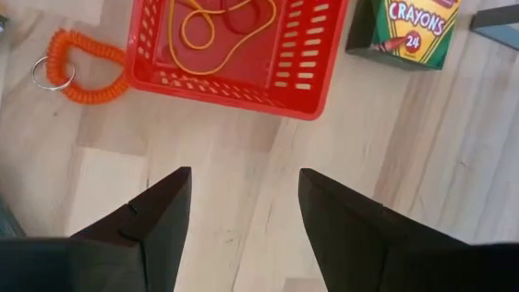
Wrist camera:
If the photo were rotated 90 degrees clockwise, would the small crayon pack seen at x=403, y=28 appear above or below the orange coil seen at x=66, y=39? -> below
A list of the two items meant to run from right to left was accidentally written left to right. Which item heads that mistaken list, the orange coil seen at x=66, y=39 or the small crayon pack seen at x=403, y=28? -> the orange coil
